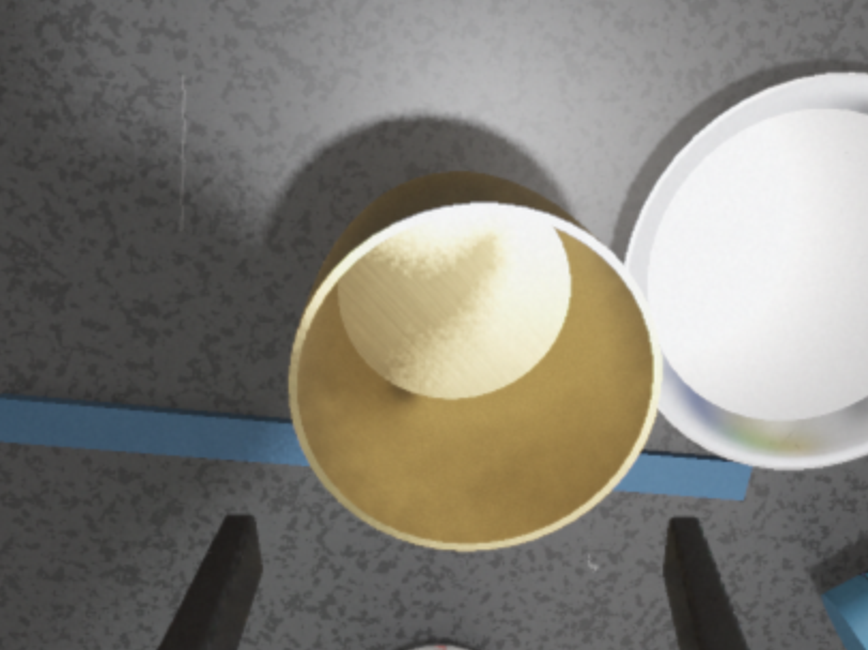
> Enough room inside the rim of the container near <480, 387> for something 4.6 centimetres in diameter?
yes
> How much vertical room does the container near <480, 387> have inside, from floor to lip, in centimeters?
7.5
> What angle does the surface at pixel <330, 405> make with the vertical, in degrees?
3
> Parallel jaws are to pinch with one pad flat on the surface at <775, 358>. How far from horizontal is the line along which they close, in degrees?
90
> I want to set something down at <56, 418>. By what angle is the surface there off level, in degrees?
0
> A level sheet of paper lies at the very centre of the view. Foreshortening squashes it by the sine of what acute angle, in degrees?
70
